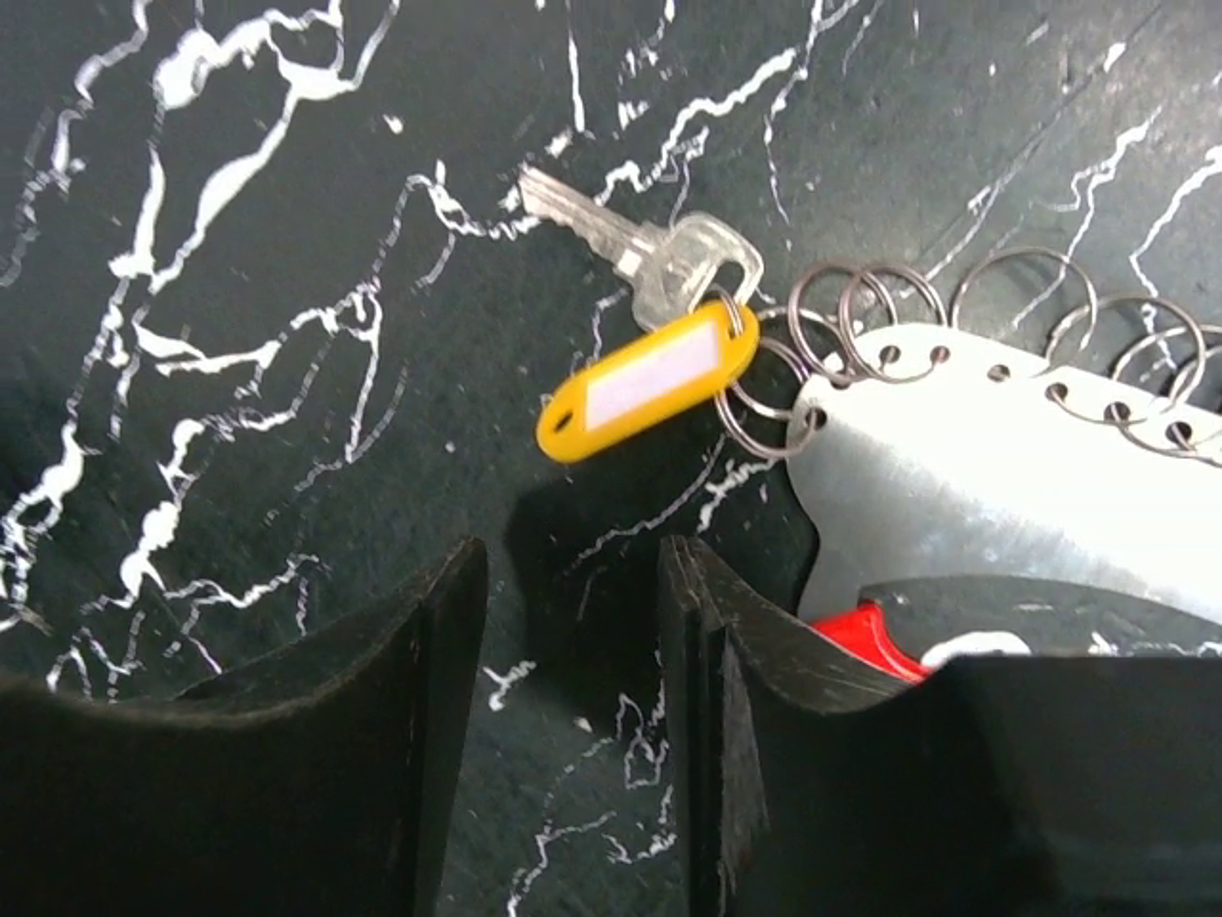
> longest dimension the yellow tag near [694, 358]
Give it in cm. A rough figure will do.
5cm.
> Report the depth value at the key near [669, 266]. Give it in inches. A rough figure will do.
6in.
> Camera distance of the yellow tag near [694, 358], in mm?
135mm.
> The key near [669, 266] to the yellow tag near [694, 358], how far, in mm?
24mm.
